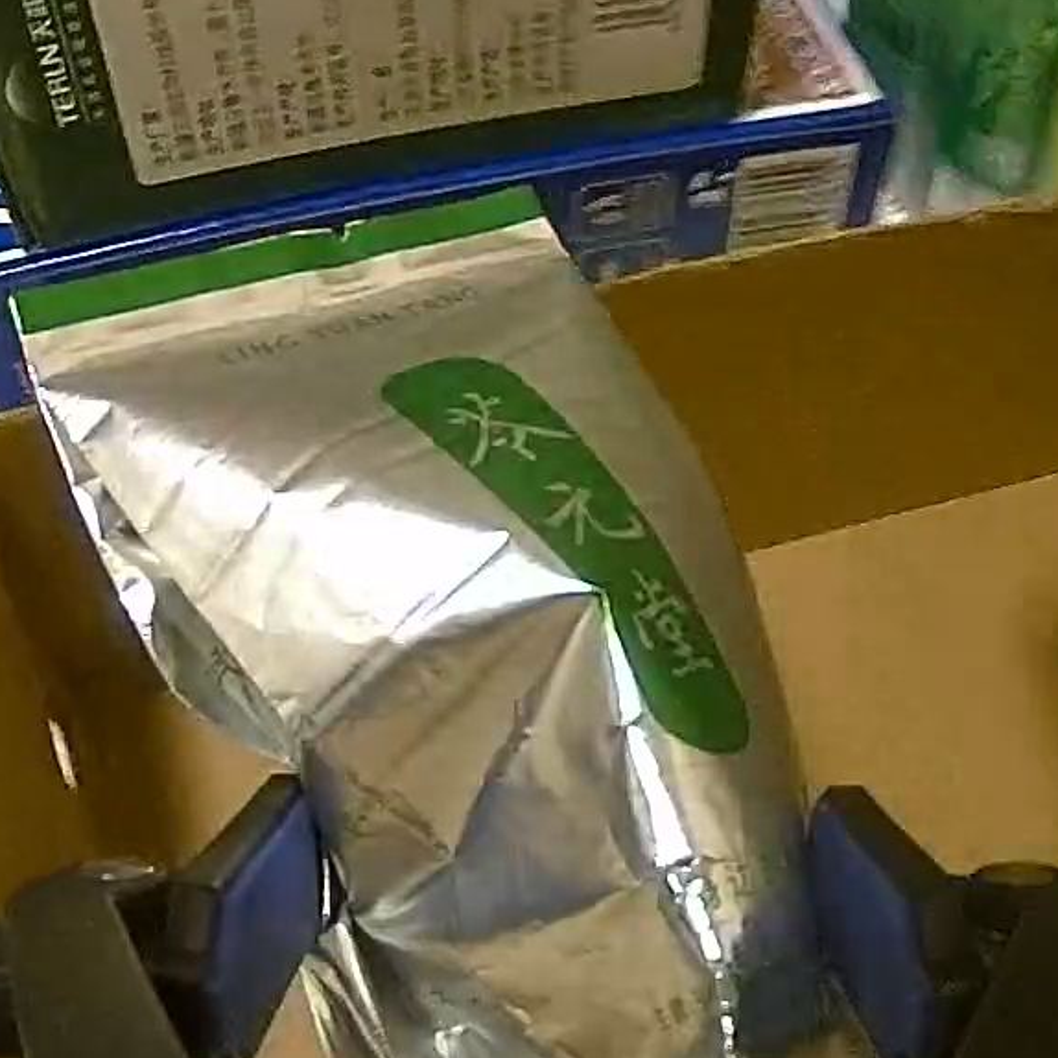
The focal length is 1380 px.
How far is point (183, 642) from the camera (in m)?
0.137
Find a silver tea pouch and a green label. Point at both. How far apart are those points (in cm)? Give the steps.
Silver tea pouch: at (400, 513), depth ≈ 13.7 cm
Green label: at (481, 413), depth ≈ 14.6 cm
Difference across the image ≈ 1.3 cm
Depth difference = 14.6 − 13.7 = 0.9 cm
Distance = √(difference across the image² + depth difference²) = √(1.3² + 0.9²) = 1.6 cm
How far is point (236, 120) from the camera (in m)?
0.326
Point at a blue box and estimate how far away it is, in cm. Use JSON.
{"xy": [789, 172], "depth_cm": 39.1}
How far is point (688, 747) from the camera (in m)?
0.129
